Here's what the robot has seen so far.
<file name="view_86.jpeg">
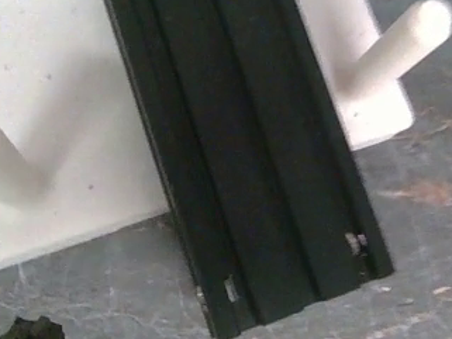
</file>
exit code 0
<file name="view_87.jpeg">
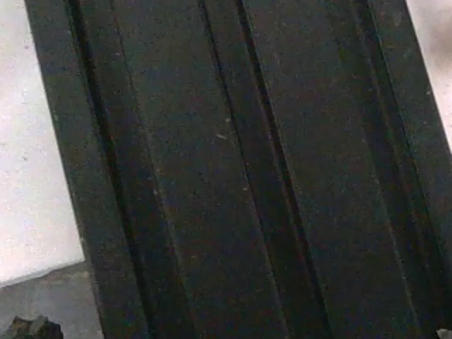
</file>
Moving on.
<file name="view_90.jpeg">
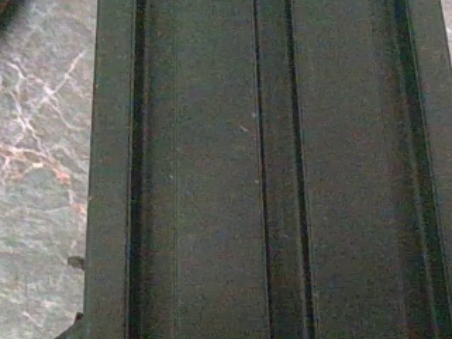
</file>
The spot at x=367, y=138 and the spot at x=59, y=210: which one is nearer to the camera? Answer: spot at x=367, y=138
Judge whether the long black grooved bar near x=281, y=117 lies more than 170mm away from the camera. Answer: no
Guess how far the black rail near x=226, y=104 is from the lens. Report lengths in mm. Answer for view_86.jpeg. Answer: 176
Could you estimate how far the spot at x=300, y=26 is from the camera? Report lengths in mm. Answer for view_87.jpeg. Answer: 86
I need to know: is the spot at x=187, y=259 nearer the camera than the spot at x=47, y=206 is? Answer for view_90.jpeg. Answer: yes
